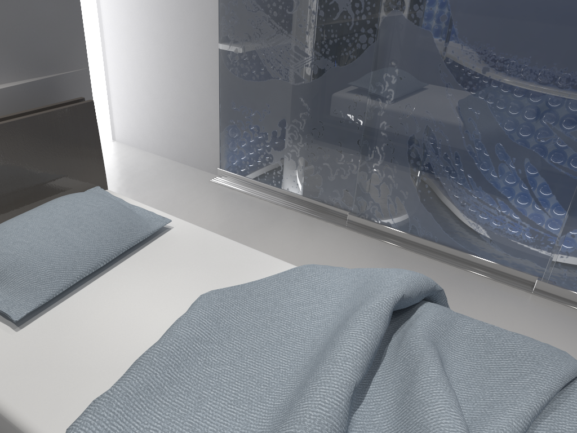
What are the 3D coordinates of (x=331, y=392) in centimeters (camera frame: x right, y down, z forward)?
(10, 41, 116)

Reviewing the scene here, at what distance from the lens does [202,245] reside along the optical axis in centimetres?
195

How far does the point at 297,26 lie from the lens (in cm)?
273

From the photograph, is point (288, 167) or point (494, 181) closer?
point (494, 181)

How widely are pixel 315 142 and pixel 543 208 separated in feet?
4.15

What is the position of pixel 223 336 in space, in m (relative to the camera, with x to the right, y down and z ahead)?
(-0.19, 0.35, 1.46)

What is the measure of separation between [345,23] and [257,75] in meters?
0.65

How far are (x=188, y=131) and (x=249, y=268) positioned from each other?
1.94 meters

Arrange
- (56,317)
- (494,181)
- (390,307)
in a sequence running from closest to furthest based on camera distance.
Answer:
(390,307) < (56,317) < (494,181)

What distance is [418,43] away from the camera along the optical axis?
94.5 inches

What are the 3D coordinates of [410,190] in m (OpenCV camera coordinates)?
(0.66, -0.14, 2.72)

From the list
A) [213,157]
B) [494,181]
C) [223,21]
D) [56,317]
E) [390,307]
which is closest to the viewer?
[390,307]

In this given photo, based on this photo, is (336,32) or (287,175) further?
(287,175)

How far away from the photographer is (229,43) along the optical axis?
302 centimetres

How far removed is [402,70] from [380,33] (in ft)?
0.70

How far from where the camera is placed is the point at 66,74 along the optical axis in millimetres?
2254

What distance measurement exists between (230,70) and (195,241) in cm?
150

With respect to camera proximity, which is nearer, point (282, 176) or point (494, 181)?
point (494, 181)

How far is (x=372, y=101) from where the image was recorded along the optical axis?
2641 millimetres

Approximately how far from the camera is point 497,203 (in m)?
2.49

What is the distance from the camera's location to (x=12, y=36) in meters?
2.01

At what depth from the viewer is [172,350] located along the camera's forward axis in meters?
1.34

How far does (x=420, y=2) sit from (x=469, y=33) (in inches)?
10.8
